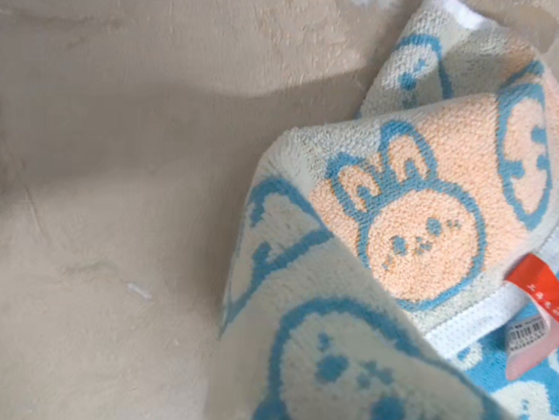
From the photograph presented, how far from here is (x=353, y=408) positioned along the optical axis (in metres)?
0.080

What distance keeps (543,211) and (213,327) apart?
0.462 ft

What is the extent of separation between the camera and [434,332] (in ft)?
0.615

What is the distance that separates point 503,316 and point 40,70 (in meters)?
0.194

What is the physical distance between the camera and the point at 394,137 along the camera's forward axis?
174 mm

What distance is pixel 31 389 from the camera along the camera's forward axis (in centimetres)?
17.5

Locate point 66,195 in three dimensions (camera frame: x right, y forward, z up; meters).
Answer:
(-0.075, 0.175, 0.004)

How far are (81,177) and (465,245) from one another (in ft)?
0.470

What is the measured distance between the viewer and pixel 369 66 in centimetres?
19.8

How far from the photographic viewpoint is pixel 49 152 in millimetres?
174

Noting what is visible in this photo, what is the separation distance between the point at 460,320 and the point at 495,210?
0.141 feet

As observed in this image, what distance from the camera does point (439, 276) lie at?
0.598 ft

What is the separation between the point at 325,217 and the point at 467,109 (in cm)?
6.8

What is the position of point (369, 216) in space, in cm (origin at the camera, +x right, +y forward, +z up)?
(3.2, 17.3, -0.2)

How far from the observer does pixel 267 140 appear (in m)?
0.190

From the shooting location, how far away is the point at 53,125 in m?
0.173

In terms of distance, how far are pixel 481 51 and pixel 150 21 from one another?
0.136 m

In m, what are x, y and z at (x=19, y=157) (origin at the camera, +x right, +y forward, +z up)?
(-0.089, 0.171, 0.016)
